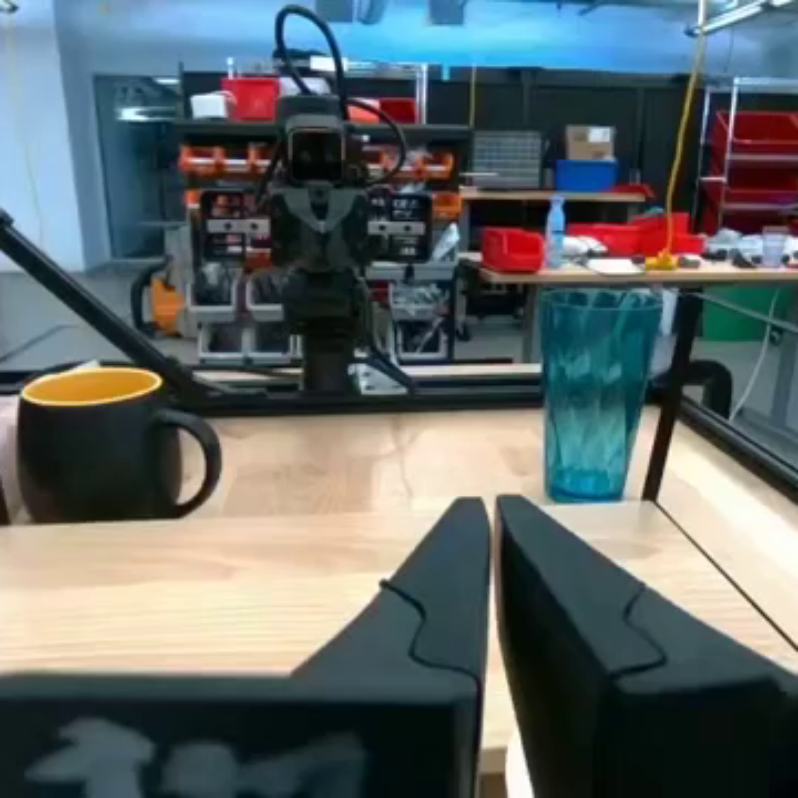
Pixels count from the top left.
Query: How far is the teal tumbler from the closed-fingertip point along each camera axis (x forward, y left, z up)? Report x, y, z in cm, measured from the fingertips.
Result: (40.2, -11.9, 7.6)
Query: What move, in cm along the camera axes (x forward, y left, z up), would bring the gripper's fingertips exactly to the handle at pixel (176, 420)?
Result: (36.0, 16.8, 0.7)
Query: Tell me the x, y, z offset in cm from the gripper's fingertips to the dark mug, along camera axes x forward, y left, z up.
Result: (34.1, 20.9, -2.1)
